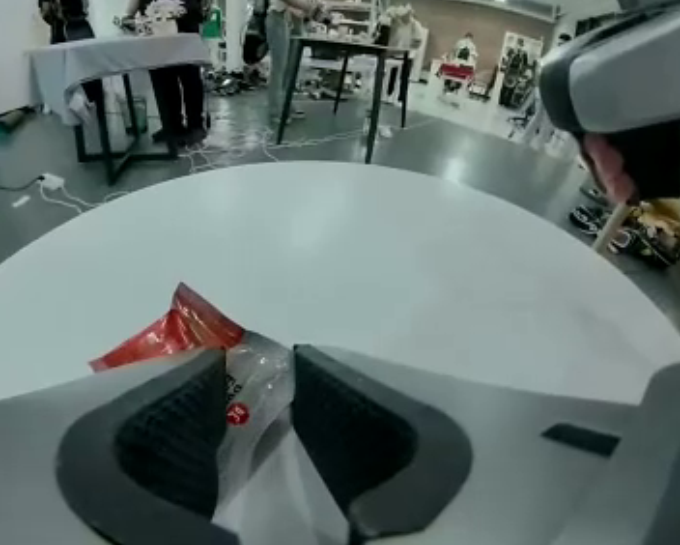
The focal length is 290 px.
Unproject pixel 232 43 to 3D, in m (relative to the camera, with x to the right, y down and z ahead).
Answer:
(-1.482, -3.492, 3.371)

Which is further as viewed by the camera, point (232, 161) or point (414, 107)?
point (414, 107)

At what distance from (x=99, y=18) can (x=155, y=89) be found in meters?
4.696

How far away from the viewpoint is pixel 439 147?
2.587 meters

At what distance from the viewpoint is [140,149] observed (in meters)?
1.590

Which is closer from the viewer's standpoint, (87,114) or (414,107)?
(87,114)

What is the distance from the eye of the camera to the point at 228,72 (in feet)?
10.766

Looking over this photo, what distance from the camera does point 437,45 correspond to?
6358mm

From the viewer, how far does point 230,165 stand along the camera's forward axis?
1.650 m

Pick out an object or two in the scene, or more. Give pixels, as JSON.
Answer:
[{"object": "wrapper", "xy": [170, 333]}]

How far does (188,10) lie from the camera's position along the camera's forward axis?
114.7cm

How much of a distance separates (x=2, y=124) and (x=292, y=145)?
3.069 metres

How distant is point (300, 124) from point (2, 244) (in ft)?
7.830

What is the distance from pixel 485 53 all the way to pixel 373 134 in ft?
23.140

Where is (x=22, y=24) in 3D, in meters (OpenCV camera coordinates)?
(-3.381, -2.631, 1.188)

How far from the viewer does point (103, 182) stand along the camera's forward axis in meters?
1.263

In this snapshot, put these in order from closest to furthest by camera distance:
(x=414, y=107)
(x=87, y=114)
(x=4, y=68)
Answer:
(x=87, y=114), (x=4, y=68), (x=414, y=107)

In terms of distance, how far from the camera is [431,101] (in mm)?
4314
